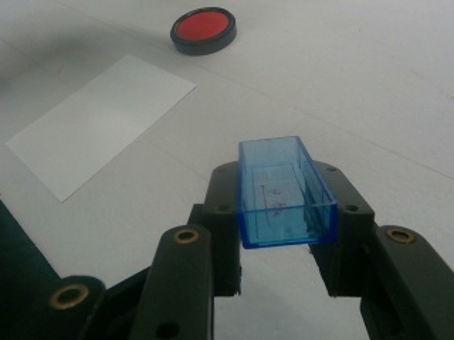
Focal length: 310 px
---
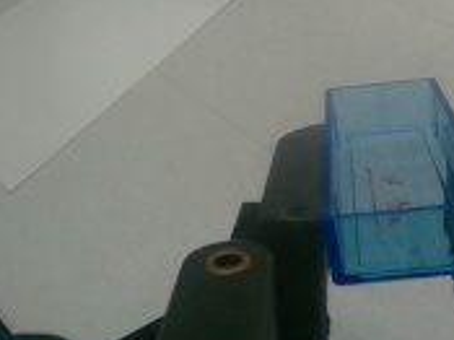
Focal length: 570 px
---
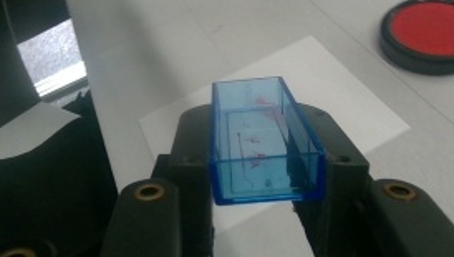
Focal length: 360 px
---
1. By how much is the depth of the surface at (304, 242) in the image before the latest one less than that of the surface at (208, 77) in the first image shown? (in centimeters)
21 centimetres
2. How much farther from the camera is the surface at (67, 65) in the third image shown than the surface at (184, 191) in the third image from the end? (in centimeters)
111 centimetres
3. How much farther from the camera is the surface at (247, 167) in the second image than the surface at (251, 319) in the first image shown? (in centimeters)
6 centimetres
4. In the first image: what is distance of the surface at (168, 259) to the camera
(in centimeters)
6 centimetres
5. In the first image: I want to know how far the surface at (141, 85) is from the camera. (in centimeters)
30 centimetres
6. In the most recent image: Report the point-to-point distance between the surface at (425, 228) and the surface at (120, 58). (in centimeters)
28 centimetres
